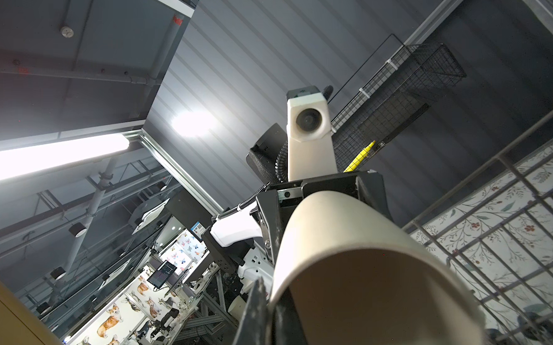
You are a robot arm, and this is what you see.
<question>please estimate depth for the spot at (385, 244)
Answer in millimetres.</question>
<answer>roughly 69 mm</answer>
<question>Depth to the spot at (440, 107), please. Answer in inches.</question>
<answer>roughly 22.6 in</answer>
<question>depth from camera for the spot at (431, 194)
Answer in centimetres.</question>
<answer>roughly 64.2 cm</answer>
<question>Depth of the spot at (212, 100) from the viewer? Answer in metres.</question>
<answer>roughly 0.732 m</answer>
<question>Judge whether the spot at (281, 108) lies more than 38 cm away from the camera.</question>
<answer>yes</answer>
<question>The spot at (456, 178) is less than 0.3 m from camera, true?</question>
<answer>no</answer>
